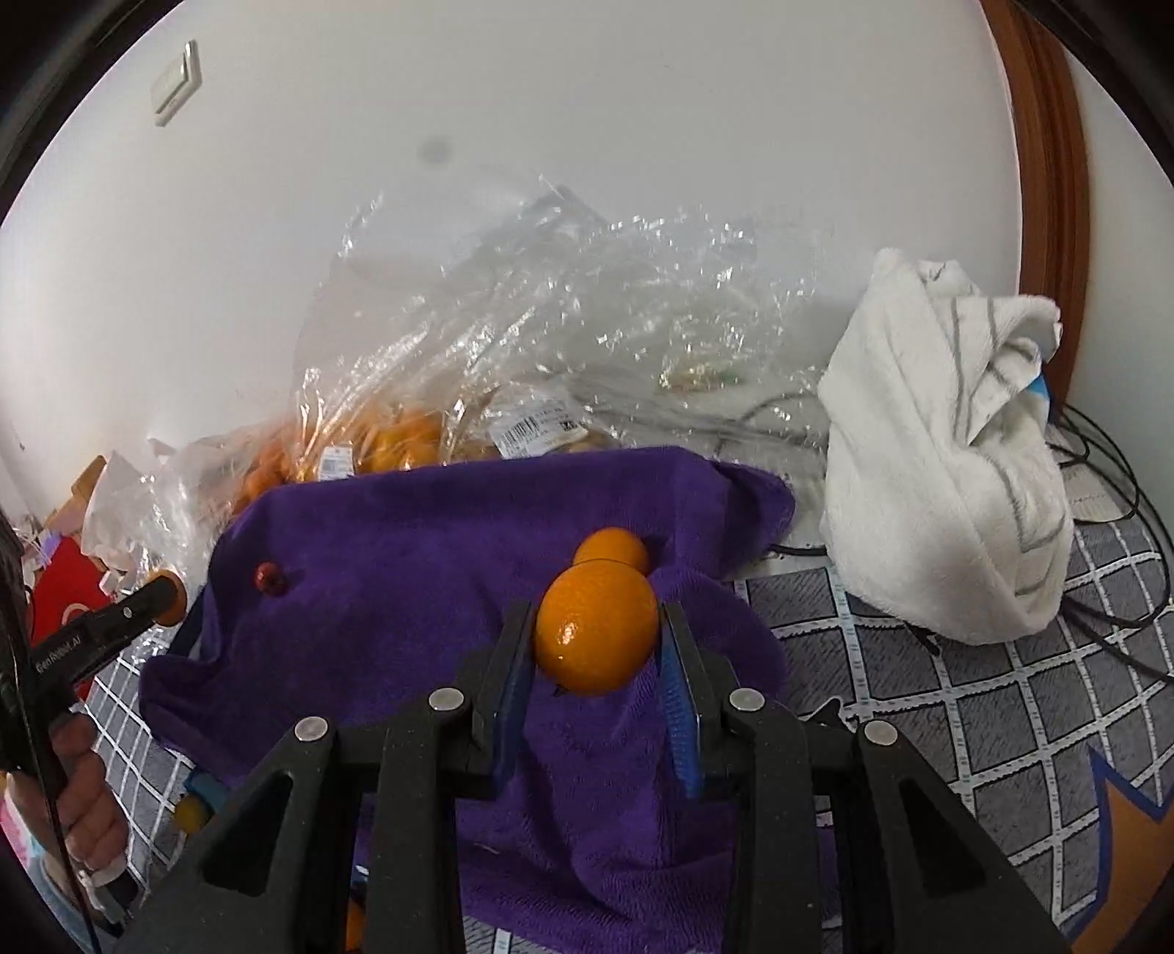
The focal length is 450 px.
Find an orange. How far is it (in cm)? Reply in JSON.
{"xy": [596, 624], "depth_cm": 9.9}
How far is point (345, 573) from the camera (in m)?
0.254
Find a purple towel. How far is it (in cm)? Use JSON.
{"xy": [593, 853], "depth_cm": 11.3}
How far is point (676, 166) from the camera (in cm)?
26.0
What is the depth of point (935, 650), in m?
0.142
